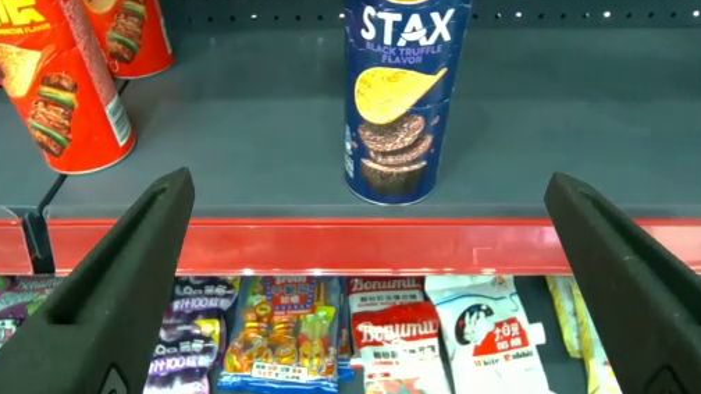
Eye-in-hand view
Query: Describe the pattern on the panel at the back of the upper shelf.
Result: It has a row of small, evenly spaced holes.
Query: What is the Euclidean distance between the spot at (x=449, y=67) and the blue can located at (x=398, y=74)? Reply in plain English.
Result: A straight line from the spot at (x=449, y=67) to the blue can located at (x=398, y=74) would be 29 millimetres long.
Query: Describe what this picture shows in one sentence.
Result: A gripper's two dark jaws reach toward store shelves holding snack canisters on a grey upper shelf with a red front edge and colorful bagged snacks below.
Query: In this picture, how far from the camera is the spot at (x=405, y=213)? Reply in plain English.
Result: The distance from the camera to the spot at (x=405, y=213) comes out to 292 millimetres.
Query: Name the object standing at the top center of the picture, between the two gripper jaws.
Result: It is a dark blue canister of Stax black truffle flavor chips.
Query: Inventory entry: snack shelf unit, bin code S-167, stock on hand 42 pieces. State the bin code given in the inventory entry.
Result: S-167
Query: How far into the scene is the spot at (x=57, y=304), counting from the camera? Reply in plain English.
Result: The range from the camera to the spot at (x=57, y=304) is 76 millimetres.
